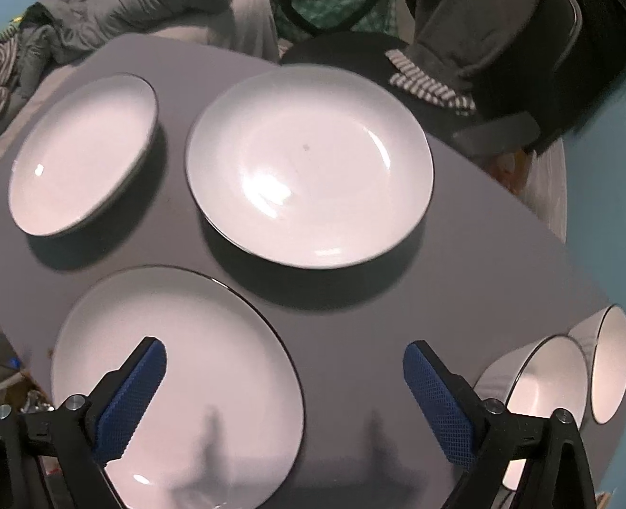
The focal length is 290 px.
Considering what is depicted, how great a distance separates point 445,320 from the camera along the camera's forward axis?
0.194 m

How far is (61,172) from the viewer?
0.600ft

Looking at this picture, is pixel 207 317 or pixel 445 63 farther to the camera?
pixel 445 63

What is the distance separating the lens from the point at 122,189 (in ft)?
0.558

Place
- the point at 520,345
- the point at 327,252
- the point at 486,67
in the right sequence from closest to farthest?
the point at 327,252, the point at 520,345, the point at 486,67

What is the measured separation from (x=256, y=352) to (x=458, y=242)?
16.9cm

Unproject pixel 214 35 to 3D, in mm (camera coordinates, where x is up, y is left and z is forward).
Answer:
(657, 271, 660)

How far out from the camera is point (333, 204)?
190 millimetres

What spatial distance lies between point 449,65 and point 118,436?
2.537 feet

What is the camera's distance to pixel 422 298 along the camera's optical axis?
0.197m

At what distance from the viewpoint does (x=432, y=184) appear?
0.166 metres

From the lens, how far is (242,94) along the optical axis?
0.622 feet

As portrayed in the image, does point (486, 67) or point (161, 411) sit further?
point (486, 67)

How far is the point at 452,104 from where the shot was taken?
51.1 centimetres

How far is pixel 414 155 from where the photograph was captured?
0.183m

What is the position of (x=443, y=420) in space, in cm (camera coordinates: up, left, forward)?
(-5.0, -4.1, 7.3)

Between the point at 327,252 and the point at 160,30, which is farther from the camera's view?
the point at 160,30

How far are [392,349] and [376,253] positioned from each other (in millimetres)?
72

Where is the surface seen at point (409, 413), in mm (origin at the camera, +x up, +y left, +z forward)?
(-108, -69, 174)

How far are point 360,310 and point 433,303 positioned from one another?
5.6 cm

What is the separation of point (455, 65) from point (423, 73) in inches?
3.42

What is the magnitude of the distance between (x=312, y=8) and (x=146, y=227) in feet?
4.367

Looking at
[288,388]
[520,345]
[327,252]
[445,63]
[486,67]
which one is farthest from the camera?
[445,63]
